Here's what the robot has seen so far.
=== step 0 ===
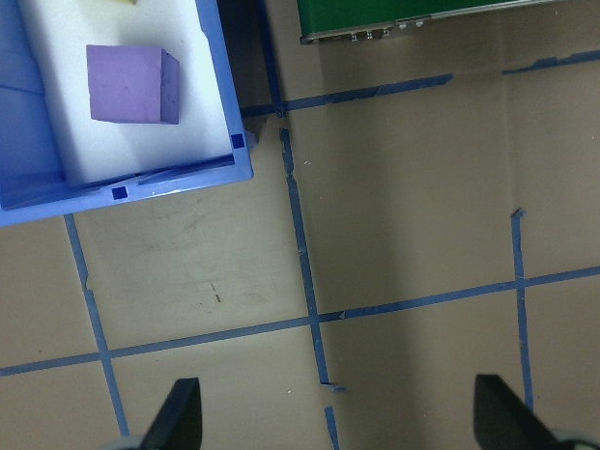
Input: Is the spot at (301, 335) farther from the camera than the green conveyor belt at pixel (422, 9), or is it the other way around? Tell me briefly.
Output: It would be the spot at (301, 335).
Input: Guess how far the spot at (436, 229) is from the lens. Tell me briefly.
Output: Its depth is about 497 mm.
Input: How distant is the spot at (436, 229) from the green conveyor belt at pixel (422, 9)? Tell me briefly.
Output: Roughly 225 mm.
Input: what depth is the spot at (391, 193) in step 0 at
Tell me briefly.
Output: About 487 mm from the camera.
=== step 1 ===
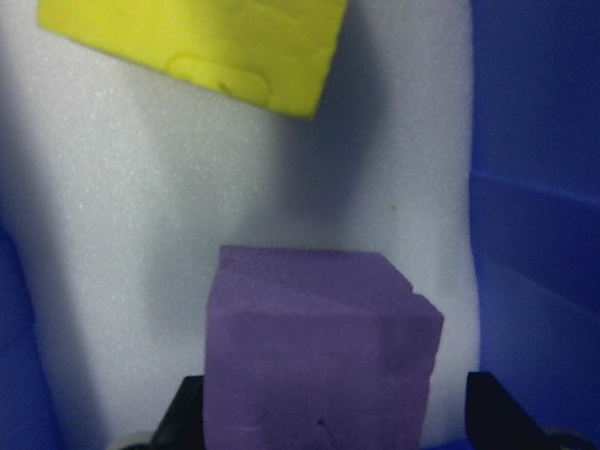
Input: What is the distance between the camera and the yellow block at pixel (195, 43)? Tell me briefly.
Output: I'd say 103 mm.
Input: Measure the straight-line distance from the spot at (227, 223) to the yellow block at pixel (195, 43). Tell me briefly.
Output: I'd say 78 mm.
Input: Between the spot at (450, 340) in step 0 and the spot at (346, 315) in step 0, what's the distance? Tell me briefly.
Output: That's roughly 128 mm.
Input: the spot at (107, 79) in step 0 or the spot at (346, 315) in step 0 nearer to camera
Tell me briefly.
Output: I'd say the spot at (107, 79) in step 0.
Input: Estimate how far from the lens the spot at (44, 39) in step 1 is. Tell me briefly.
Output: 146 mm or so.
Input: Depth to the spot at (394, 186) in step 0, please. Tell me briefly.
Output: Roughly 486 mm from the viewpoint.
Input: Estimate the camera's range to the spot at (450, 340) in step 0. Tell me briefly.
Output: About 523 mm from the camera.
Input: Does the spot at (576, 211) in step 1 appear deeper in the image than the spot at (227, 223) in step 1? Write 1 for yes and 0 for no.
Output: 0
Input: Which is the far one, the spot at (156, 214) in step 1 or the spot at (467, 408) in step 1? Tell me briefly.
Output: The spot at (156, 214) in step 1.
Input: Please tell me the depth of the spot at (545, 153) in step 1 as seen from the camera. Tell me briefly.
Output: Roughly 132 mm from the viewpoint.
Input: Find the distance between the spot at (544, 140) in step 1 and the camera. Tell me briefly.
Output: About 132 mm.
